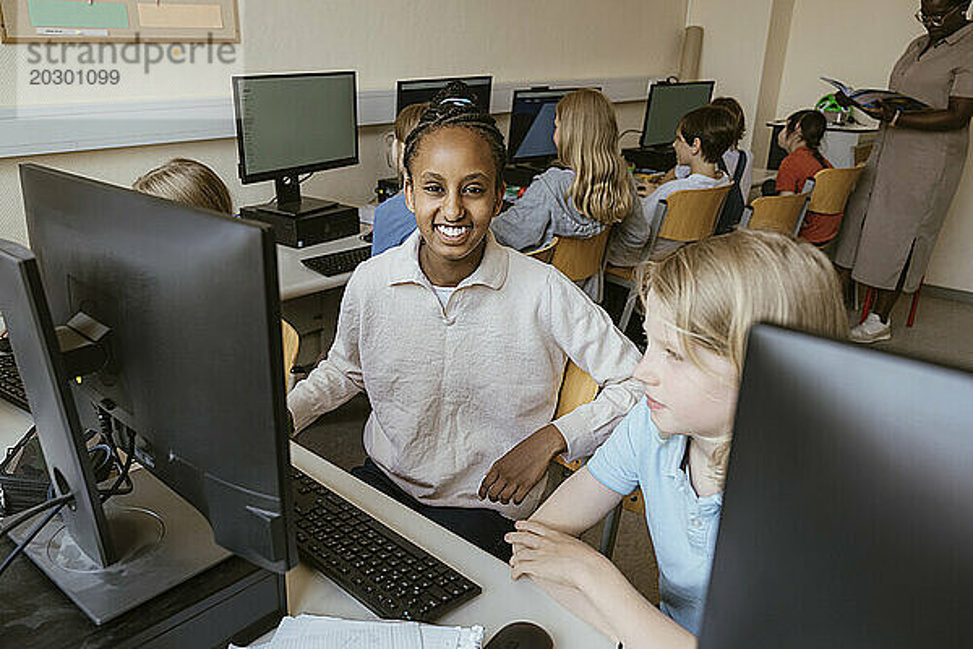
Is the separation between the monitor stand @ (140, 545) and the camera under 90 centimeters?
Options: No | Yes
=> No
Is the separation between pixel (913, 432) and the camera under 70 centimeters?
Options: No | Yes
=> No
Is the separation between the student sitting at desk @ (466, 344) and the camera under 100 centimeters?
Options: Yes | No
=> No
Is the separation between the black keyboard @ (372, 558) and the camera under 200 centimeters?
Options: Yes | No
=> Yes
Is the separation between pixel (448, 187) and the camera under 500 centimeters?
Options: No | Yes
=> Yes
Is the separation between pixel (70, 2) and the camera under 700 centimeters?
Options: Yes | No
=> Yes
